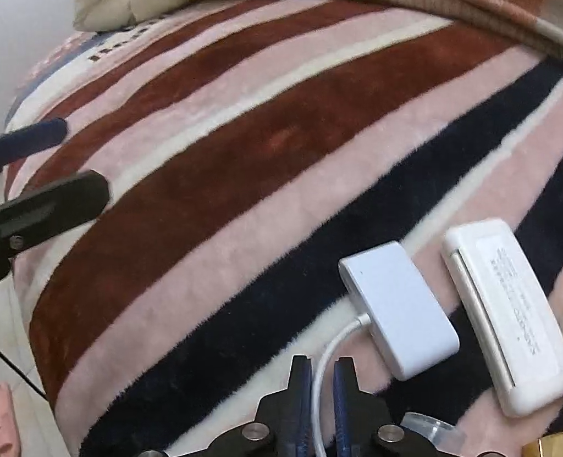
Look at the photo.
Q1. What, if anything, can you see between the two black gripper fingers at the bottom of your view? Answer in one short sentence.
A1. A thin white cable runs between the two fingers.

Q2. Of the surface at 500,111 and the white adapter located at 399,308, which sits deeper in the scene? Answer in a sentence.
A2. Checking the surface at 500,111 against the white adapter located at 399,308, the farther from the camera turns out to be the surface at 500,111.

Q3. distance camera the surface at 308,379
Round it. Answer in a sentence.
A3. The z-distance from the camera to the surface at 308,379 is 10 centimetres.

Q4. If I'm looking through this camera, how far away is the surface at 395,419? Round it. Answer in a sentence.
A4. Measured from the camera, the surface at 395,419 is 10 centimetres away.

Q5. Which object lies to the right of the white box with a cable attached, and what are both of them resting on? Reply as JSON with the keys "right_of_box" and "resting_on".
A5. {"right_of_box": "white rectangular device with printed text", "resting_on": "fabric"}

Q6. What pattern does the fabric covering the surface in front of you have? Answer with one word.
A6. Striped

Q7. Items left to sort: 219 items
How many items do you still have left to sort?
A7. 219 items

